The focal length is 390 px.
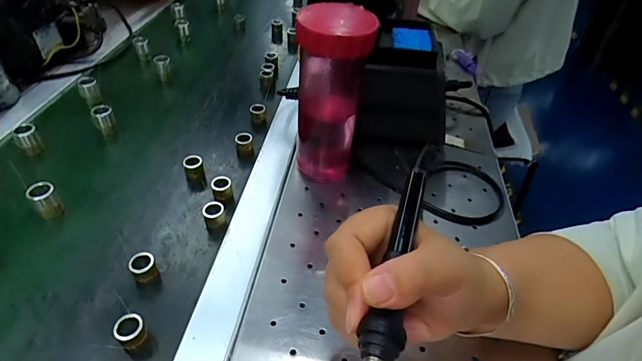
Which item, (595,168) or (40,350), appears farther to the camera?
(595,168)

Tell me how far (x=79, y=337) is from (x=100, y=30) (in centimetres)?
60.3

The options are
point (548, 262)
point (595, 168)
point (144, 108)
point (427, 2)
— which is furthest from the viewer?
point (595, 168)

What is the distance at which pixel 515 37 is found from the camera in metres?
0.80

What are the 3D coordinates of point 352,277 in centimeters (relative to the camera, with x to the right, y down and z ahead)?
(1.6, 4.9, 19.6)

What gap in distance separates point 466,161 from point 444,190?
65 mm

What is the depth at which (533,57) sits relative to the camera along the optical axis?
828 millimetres

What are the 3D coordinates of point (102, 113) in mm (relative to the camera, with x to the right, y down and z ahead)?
(-265, -81, 475)

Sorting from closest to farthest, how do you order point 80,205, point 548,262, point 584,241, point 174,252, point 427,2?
point 548,262
point 584,241
point 174,252
point 80,205
point 427,2

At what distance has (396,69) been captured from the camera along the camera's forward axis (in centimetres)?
44.3

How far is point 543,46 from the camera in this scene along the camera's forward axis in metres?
0.80

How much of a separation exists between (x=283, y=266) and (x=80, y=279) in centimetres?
17.6

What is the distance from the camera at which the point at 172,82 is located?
24.63 inches

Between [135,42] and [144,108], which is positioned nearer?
[144,108]

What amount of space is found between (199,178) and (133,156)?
0.10 metres

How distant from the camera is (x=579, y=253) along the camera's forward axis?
11.31 inches

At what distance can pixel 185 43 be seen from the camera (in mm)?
717

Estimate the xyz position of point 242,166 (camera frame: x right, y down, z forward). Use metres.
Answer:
(-0.093, -0.016, 0.467)

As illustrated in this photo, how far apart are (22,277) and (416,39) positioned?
1.638 feet

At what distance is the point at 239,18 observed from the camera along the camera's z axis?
0.82 m

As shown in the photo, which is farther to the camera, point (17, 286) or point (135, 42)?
point (135, 42)

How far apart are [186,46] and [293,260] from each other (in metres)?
0.53

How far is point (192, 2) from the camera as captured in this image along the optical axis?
0.91 metres
